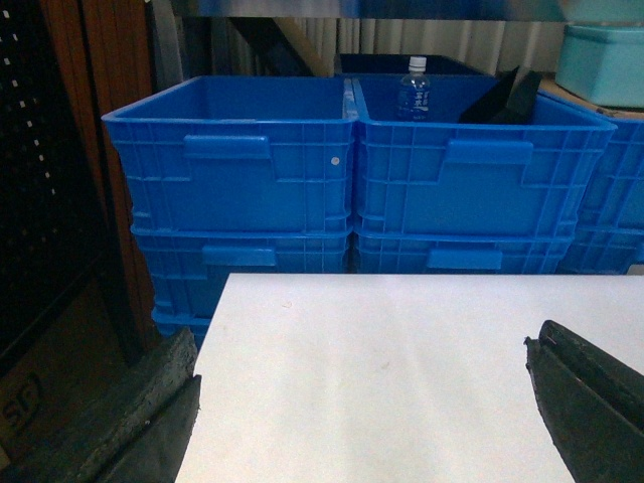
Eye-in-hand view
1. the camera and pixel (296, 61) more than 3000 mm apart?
nope
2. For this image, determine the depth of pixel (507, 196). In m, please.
approximately 0.540 m
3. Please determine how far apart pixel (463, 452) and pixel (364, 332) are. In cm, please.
approximately 17.0 cm
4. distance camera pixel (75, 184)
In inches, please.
approximately 33.9 in
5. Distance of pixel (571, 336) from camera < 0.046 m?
nope
